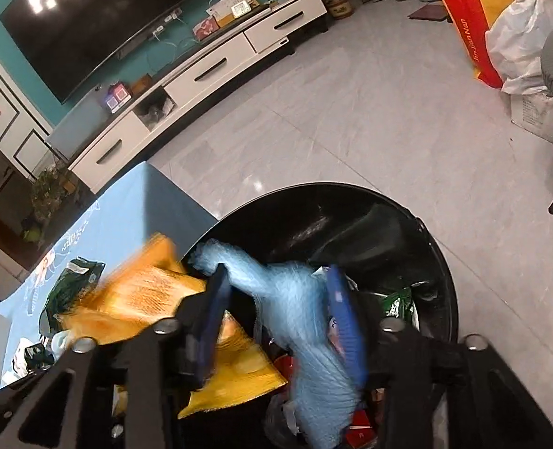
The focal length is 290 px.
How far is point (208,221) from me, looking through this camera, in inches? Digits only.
22

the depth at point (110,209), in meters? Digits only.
0.44

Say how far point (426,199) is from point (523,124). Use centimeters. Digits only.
38

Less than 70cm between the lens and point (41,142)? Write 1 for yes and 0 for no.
0

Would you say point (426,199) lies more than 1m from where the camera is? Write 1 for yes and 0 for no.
0

